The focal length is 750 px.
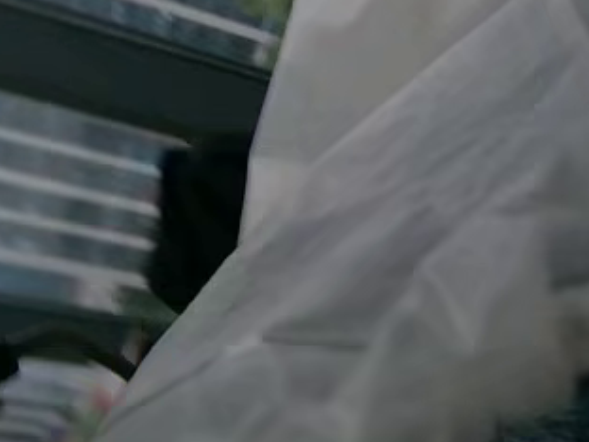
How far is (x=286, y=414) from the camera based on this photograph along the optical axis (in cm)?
8.8

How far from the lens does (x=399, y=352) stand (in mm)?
82

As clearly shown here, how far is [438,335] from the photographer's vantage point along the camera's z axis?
81mm

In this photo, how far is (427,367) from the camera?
7.9cm

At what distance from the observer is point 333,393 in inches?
3.36

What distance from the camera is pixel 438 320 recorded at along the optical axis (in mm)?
82

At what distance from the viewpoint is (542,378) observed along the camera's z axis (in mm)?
74

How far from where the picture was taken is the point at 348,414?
0.08m

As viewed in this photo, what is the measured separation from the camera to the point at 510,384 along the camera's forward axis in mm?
75
